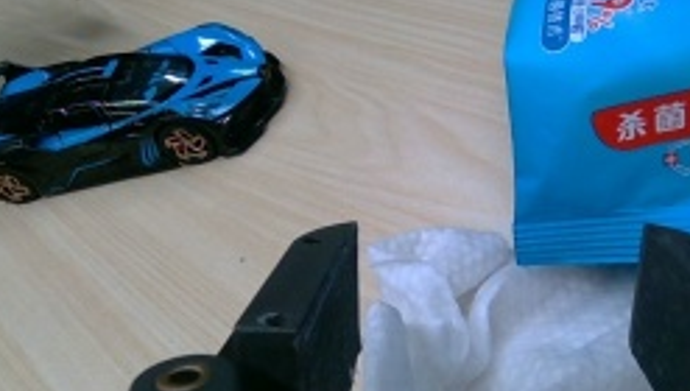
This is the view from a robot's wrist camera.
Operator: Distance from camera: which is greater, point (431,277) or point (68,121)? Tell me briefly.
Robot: Point (68,121) is more distant.
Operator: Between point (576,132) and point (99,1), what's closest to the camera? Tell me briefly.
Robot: Point (576,132) sits closer.
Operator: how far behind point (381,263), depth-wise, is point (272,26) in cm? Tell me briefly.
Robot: Point (272,26) is 15.5 cm farther back.
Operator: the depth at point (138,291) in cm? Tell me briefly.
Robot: Around 22.7 cm.
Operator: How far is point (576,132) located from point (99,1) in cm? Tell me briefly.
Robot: Roughly 38.9 cm.
